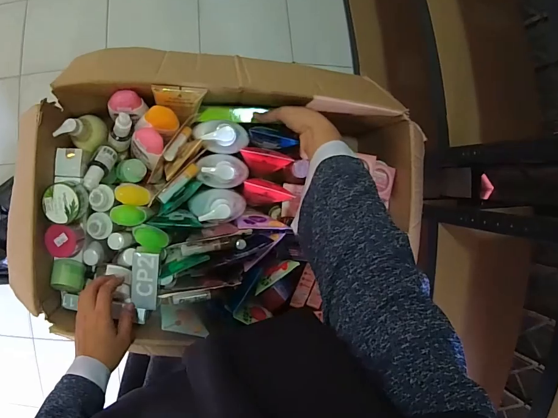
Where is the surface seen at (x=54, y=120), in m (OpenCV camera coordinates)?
(-0.320, -0.132, 0.464)

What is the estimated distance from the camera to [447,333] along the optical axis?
0.859ft

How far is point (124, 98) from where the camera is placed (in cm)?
48.3

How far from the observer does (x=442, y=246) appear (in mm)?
827

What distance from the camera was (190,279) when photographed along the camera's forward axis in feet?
1.766

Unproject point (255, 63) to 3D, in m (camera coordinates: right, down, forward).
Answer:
(-0.031, -0.239, 0.591)

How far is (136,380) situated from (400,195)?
71.7 cm

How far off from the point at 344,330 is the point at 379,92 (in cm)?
43.0

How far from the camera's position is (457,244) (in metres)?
0.826

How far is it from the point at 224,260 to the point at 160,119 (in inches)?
8.61

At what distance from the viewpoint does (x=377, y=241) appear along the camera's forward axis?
0.335 meters

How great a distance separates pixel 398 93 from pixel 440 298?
0.742m

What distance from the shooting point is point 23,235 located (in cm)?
45.0

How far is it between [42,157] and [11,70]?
81.7cm

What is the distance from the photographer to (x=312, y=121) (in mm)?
495

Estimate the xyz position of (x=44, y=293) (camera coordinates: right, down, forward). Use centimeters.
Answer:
(-33.5, 12.8, 46.2)

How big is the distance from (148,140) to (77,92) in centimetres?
12.8

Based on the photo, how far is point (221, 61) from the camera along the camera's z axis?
0.575 meters
